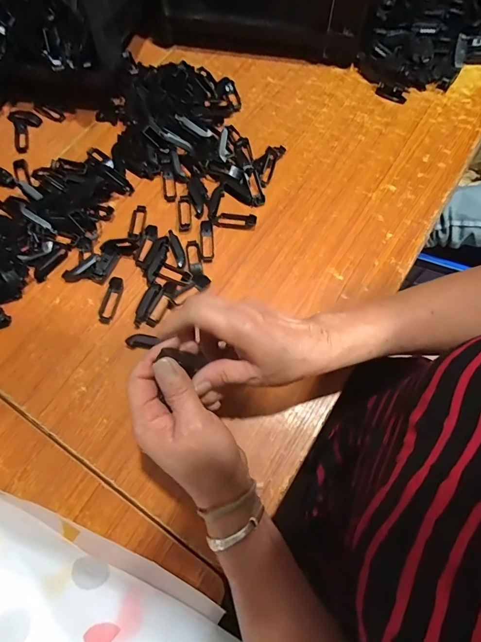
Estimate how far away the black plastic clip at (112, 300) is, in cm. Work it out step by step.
Endpoints: (119, 277), (102, 324)
Real size ≈ 6.0 cm
Size in the image = √((119 - 102)² + (324 - 277)²) = 50 px
Focal length ≈ 360 px
Distance = focal length · real size / size in the image = 360 · 6.0 / 50 = 43.2 cm
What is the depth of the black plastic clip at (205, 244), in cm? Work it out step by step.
Endpoints: (205, 220), (207, 263)
Real size ≈ 5.5 cm
Size in the image = √((207 - 205)² + (263 - 220)²) = 43 px
Distance = focal length · real size / size in the image = 360 · 5.5 / 43 = 46.0 cm
